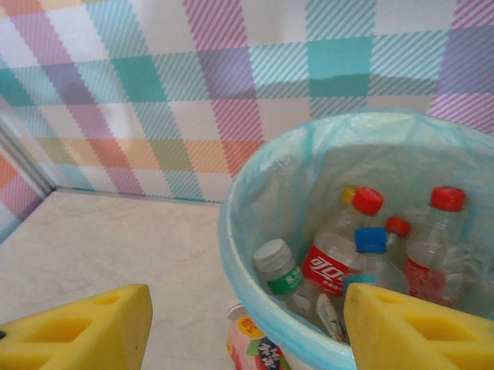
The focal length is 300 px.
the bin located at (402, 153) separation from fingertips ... 12.8 in
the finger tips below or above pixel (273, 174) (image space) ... below
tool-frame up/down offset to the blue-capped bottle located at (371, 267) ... down by 5.4 in
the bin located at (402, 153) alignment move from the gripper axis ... right by 7.2 in, down by 1.9 in
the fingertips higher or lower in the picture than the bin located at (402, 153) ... lower
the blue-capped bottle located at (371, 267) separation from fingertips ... 10.1 in
